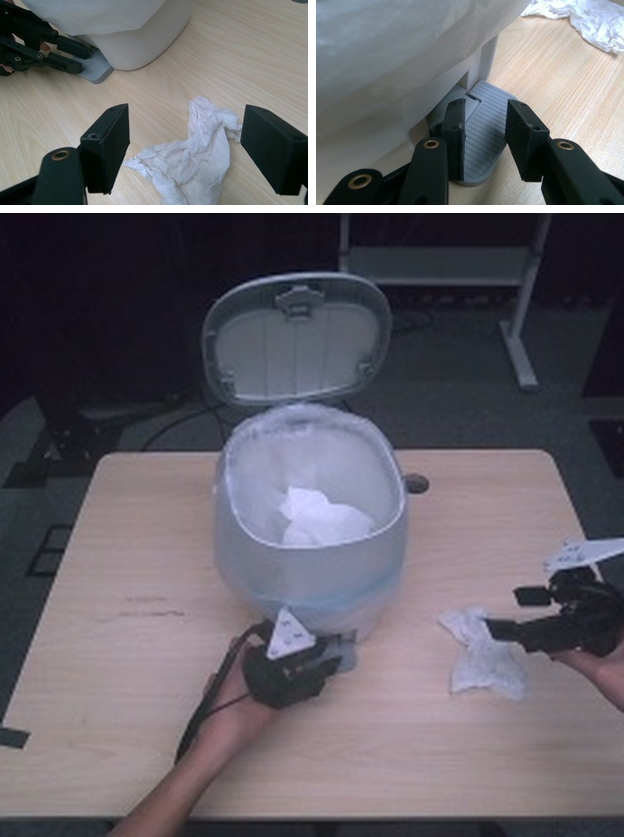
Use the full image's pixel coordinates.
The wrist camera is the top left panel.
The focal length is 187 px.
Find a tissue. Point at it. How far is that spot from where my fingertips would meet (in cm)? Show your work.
Where the fingertips would meet: pixel (182, 113), depth ≈ 11.2 cm
Tissue: pixel (196, 149), depth ≈ 19.4 cm
Ahead = object depth - fingertip depth = 19.4 - 11.2 = 8.2 cm
Right of the fingertips ≈ 2.1 cm
Down from the fingertips ≈ 4.3 cm
Total distance = √(ahead² + right² + down²) = √(8.2² + 2.1² + 4.3²) = 9.5 cm
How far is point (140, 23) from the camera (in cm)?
18.8
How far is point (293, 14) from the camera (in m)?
0.281
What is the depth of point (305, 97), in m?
0.216
